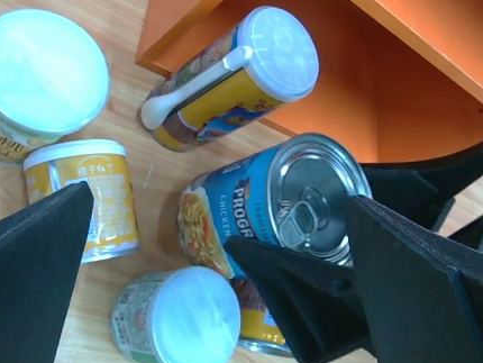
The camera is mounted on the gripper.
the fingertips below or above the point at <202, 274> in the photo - Above.
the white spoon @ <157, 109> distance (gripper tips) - 20 cm.
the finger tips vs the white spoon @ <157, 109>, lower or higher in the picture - Lower.
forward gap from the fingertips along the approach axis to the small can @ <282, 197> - 5 cm.
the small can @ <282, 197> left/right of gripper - Right.
